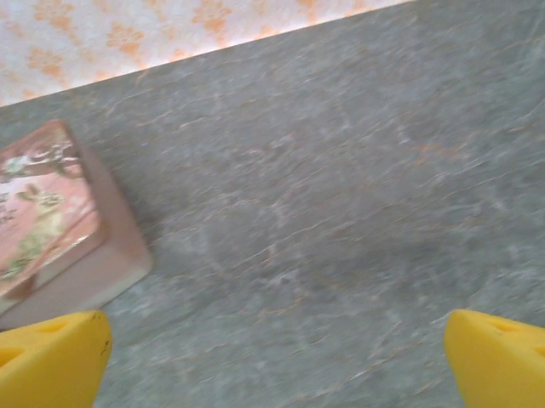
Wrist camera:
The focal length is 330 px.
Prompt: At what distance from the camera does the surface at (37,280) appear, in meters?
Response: about 0.244 m

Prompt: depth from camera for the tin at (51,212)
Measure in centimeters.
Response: about 26.8 cm

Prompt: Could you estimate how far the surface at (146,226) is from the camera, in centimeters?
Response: about 34.9 cm

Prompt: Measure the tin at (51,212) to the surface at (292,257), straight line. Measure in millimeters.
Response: about 202 mm

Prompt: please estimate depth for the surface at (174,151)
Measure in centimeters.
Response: about 40.0 cm

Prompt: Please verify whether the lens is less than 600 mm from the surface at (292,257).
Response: yes

